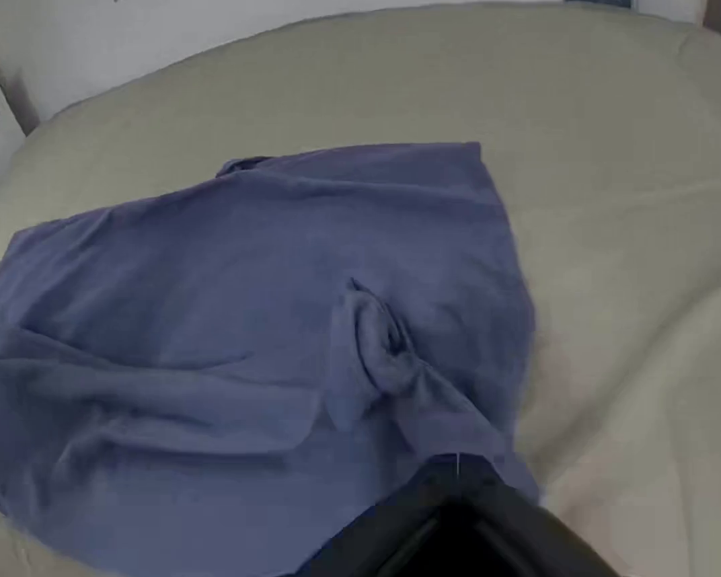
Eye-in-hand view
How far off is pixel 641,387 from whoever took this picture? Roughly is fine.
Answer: 148 millimeters.
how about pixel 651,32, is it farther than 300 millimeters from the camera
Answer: Yes.
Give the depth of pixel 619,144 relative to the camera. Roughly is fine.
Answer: 256 millimeters.
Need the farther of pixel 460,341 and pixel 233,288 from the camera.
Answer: Pixel 233,288.
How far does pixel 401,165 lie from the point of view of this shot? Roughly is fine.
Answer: 242 millimeters.
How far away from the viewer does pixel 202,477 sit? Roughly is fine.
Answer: 171 millimeters.
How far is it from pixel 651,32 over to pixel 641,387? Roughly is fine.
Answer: 697 millimeters.
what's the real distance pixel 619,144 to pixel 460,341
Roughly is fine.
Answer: 238 millimeters.
